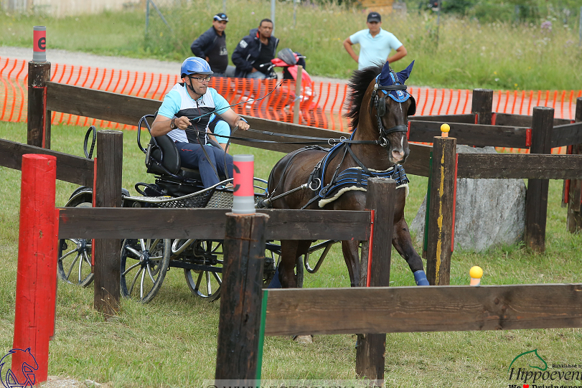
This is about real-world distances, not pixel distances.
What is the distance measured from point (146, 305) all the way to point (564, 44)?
102 feet

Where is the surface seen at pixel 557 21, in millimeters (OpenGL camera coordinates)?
(9270, 6005, -47699)

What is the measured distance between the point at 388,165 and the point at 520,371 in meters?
1.66

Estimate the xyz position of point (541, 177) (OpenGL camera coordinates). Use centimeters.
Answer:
(221, 15, -1210)

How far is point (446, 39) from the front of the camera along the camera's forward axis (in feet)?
132

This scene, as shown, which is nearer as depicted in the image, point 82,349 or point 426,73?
point 82,349

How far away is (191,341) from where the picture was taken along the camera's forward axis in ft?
31.0

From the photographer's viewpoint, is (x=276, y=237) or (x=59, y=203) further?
(x=59, y=203)

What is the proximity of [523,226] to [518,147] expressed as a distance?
1071 mm

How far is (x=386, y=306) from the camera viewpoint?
5.62 metres

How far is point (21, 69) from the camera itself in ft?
94.8

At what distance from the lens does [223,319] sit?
5.43m

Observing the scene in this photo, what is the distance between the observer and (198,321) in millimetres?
10392

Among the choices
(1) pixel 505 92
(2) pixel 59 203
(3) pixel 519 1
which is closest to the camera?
(2) pixel 59 203

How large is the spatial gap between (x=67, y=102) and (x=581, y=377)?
6.34 meters

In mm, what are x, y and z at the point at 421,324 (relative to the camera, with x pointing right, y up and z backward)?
(541, -541, -5685)

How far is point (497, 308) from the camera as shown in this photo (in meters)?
5.70

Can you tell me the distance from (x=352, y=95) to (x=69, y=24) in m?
38.3

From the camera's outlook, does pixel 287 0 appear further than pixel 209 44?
Yes

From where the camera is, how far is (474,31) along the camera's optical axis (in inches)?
1651

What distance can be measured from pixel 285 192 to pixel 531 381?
2.55 metres

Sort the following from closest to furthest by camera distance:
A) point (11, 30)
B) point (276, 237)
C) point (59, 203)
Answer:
point (276, 237) < point (59, 203) < point (11, 30)

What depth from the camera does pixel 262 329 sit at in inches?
214
